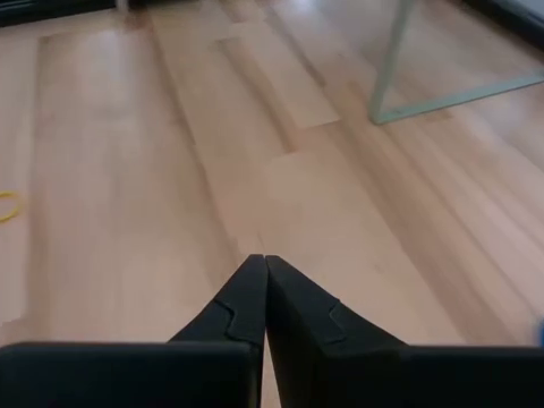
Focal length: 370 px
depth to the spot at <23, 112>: 13 in
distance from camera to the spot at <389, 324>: 9 in
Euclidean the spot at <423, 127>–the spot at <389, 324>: 8 in
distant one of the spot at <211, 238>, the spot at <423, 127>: the spot at <423, 127>
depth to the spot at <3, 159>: 12 in
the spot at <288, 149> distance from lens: 13 in
